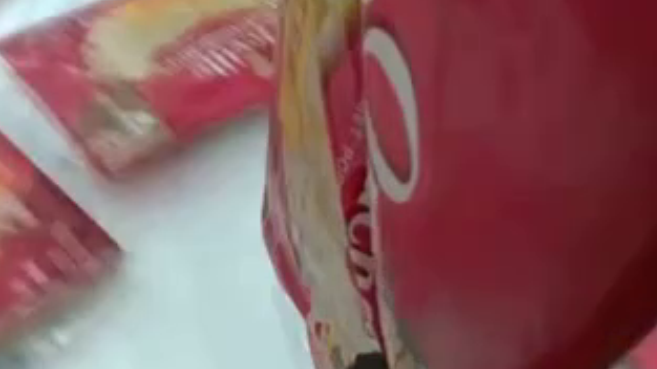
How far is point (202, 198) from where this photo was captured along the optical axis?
0.836 feet

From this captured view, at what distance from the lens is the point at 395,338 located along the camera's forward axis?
85 mm

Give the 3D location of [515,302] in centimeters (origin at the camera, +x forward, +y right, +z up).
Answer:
(6.1, 1.7, -1.1)

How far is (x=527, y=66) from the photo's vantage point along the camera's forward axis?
0.057 m

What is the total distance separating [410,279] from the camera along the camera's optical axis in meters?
0.080

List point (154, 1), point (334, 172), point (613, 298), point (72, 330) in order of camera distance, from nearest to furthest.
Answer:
point (613, 298), point (334, 172), point (72, 330), point (154, 1)

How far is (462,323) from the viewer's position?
69mm

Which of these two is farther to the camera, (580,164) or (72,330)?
(72,330)

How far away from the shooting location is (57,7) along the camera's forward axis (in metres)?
0.332

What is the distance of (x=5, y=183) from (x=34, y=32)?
9.1 cm

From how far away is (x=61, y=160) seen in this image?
263mm

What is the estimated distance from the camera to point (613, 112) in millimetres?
49

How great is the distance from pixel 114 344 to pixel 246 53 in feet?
0.442

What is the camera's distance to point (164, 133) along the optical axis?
25.9 centimetres

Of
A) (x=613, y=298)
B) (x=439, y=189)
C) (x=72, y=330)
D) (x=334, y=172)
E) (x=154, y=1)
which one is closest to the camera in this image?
(x=613, y=298)

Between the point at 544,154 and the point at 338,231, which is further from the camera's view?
the point at 338,231

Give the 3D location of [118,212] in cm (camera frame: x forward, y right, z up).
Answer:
(24.9, -7.6, -1.1)

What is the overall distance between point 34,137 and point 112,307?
0.088 meters

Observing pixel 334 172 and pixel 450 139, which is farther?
pixel 334 172

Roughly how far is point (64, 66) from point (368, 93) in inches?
9.18

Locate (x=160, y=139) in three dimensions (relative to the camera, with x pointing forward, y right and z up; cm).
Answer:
(25.8, -6.3, 1.6)

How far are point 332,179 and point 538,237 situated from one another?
0.197 feet

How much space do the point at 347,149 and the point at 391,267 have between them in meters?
0.027
